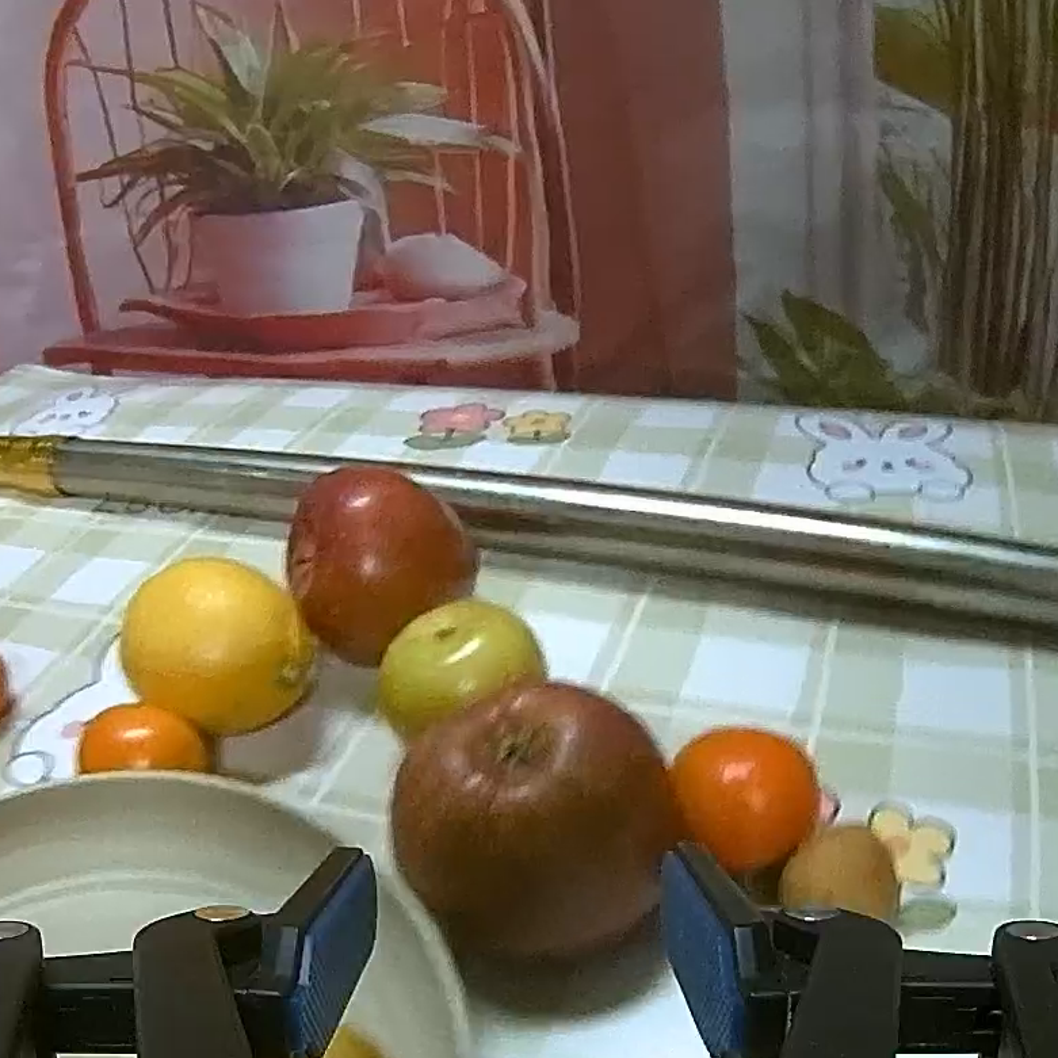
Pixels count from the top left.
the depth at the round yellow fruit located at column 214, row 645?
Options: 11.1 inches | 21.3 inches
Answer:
11.1 inches
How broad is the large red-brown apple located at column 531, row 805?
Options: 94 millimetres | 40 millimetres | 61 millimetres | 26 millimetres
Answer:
61 millimetres
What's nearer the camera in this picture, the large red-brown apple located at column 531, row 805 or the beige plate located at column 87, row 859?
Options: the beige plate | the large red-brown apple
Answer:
the large red-brown apple
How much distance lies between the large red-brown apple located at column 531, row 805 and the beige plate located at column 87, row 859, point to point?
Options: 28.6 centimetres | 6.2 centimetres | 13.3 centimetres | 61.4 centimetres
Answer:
13.3 centimetres
